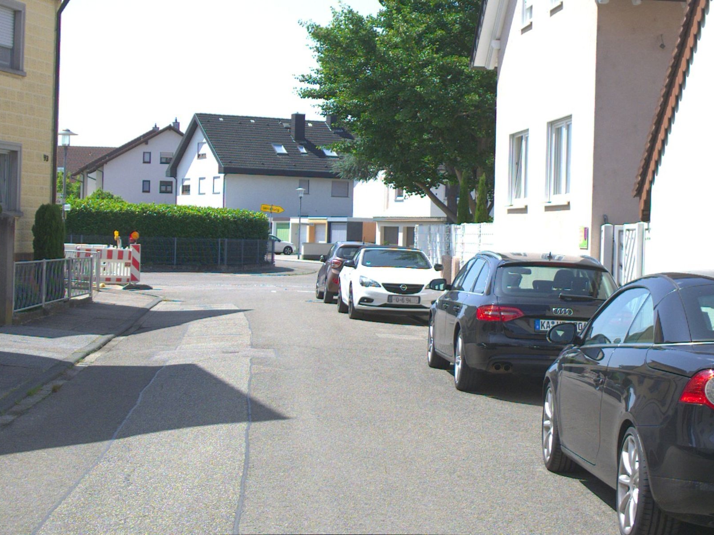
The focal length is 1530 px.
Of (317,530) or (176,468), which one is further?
(176,468)

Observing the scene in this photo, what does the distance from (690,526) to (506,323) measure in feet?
25.0

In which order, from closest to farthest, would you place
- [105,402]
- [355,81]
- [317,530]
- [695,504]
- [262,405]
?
[695,504], [317,530], [262,405], [105,402], [355,81]

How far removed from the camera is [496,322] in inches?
578

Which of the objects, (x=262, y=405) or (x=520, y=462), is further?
(x=262, y=405)

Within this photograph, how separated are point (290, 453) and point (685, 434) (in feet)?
13.6

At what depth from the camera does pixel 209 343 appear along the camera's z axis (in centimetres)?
2206

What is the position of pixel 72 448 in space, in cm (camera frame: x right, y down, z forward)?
(-210, 132, 1123)

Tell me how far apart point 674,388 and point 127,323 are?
20232 mm

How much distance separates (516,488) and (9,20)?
76.0 ft

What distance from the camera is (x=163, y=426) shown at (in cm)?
1214

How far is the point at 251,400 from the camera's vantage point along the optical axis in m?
14.1

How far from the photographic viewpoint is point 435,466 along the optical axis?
1036cm

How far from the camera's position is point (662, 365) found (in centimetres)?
719

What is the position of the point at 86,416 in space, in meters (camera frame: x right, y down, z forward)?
(-2.38, 1.30, 13.40)

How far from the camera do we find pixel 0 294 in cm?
2351

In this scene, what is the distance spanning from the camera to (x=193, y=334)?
24.1 meters

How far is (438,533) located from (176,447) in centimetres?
348

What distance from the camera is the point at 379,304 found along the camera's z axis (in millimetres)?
29042

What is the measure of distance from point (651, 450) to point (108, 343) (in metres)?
15.2

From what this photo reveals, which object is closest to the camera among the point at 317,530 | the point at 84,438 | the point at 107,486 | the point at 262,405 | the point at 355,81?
the point at 317,530

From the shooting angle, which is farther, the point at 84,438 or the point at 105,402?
the point at 105,402

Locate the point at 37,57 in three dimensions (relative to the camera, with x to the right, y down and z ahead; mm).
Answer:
(-6574, -4284, 31290)
